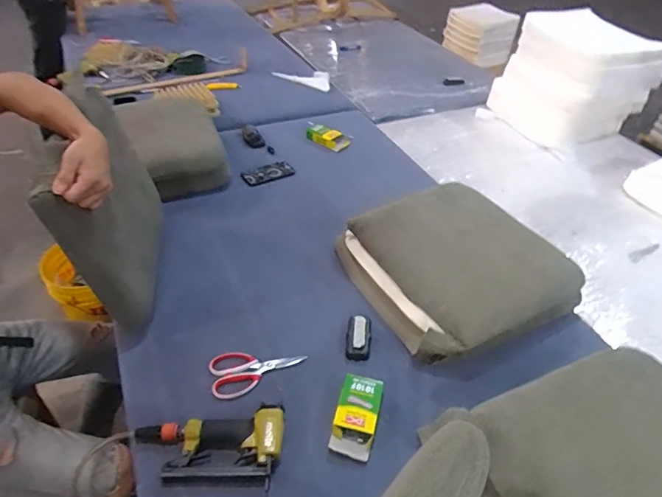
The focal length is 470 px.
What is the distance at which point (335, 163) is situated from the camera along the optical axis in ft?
5.53

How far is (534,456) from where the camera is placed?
29.49 inches

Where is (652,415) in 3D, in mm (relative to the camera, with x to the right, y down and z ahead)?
(538, 280, 790)

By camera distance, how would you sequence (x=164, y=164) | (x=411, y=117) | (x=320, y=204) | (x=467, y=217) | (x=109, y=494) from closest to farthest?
(x=109, y=494) → (x=467, y=217) → (x=164, y=164) → (x=320, y=204) → (x=411, y=117)

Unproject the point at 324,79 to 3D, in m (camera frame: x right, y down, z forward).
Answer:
(-0.030, -0.812, 2.267)

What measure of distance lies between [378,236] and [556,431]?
1.865 ft

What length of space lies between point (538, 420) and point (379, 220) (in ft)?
1.89

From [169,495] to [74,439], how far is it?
1.053 ft

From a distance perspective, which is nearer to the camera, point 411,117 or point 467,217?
point 467,217

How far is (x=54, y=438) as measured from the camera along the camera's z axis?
949 millimetres

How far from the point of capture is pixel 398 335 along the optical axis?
1046 millimetres

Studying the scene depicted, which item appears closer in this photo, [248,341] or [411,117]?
[248,341]

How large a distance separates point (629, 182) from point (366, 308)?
143.9cm

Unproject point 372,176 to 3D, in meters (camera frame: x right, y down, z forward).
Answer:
(0.145, -0.251, 1.647)

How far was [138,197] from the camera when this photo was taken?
1223 mm

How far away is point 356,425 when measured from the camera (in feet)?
2.83

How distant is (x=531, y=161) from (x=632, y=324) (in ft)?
3.01

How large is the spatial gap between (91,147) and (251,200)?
2.235 ft

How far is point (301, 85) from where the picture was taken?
2215mm

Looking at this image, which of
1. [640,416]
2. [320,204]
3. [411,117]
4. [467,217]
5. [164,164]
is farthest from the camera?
[411,117]

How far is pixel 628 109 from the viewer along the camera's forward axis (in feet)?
7.53

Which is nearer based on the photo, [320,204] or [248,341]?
[248,341]

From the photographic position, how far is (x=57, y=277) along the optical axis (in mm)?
1964
